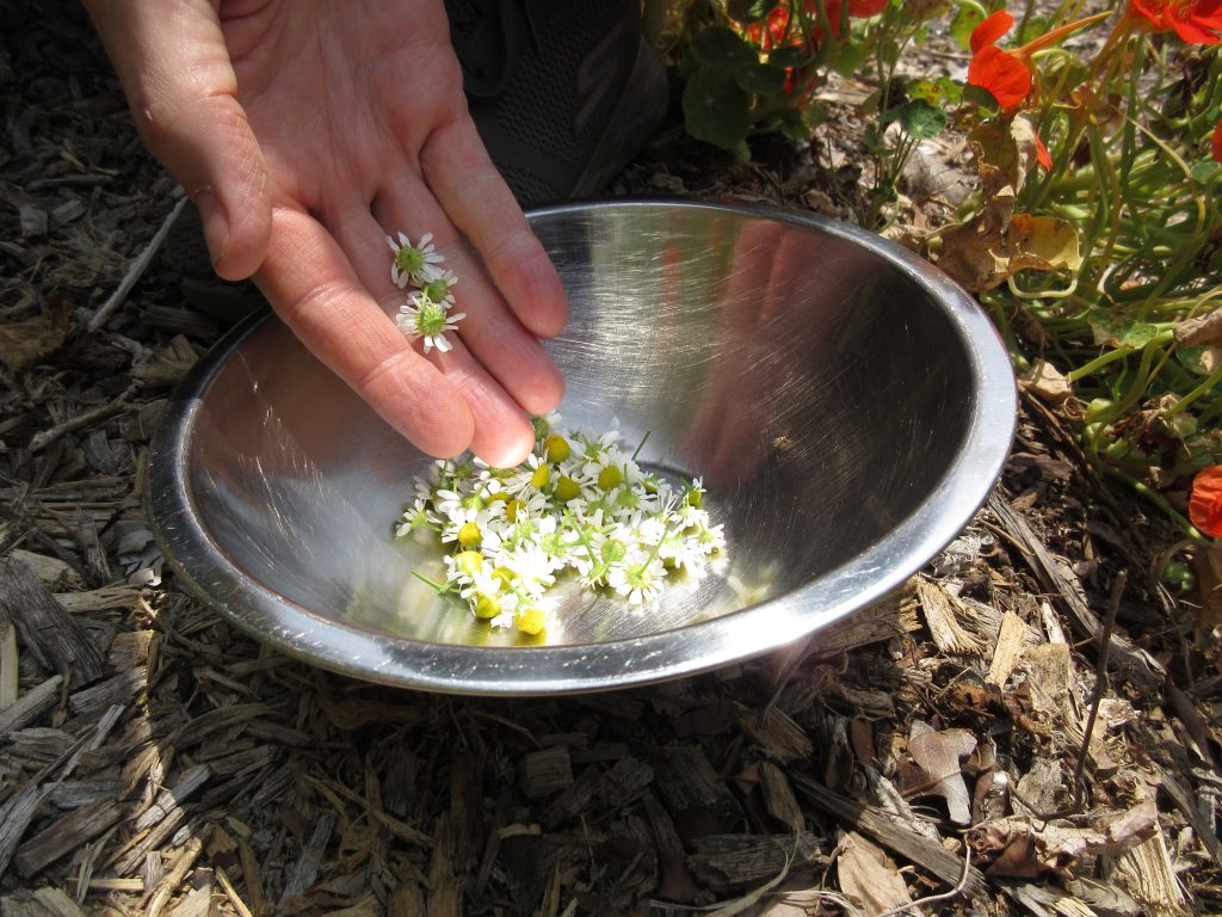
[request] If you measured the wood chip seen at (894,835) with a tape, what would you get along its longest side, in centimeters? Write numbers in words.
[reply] five centimetres
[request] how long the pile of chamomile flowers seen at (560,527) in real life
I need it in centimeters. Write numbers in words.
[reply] nine centimetres
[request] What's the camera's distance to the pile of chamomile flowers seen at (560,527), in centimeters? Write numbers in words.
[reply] thirty-six centimetres
